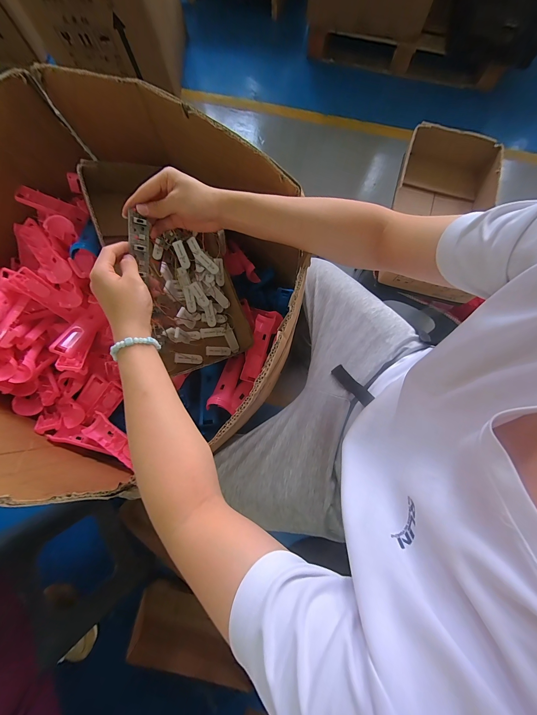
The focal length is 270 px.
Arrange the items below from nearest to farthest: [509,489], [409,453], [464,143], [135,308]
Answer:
[509,489]
[409,453]
[135,308]
[464,143]

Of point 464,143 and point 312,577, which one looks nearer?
point 312,577

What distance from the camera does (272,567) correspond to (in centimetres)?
21.2

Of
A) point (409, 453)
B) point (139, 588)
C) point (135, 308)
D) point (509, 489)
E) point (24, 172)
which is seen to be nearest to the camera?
point (509, 489)

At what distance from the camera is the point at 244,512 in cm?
51.2

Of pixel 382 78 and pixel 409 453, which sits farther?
pixel 382 78

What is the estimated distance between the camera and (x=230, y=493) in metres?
0.513

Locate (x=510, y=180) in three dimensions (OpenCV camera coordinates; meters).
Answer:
(1.148, -0.842, 1.270)

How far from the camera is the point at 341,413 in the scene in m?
0.484

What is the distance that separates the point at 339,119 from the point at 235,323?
1486 mm

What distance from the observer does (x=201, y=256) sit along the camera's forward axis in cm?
57.8

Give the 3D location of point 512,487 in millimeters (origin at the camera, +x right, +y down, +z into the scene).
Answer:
(144, 77, 158)

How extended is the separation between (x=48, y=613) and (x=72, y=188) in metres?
1.001

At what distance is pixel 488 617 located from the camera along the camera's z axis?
13.6 centimetres

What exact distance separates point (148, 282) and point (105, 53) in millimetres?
1792

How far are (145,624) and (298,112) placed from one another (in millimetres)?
2395

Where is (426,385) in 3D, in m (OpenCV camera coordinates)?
(0.193, 0.035, 0.328)

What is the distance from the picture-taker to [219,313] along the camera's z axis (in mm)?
622

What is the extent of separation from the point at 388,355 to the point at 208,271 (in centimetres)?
40.8

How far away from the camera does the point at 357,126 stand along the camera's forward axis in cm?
140.0

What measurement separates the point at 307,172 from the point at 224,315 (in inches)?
44.50

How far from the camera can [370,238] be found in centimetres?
35.3

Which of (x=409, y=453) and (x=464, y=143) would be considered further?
(x=464, y=143)
